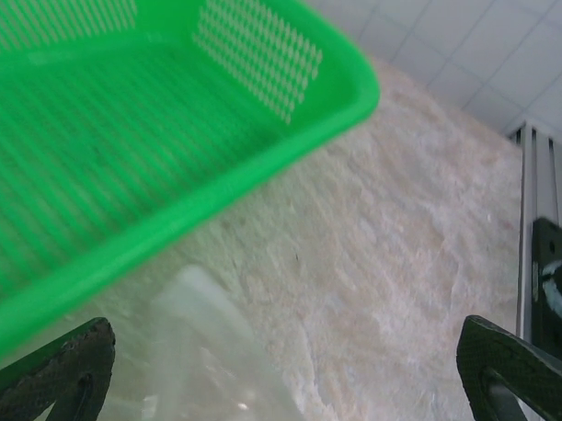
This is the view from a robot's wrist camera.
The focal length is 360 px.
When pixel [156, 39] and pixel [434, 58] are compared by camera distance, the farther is pixel [434, 58].
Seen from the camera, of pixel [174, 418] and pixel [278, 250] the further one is pixel [278, 250].
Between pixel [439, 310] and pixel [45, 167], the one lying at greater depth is pixel [439, 310].
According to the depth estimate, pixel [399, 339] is 25.9 centimeters from the camera.
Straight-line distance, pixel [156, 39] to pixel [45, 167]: 18.1 centimeters.
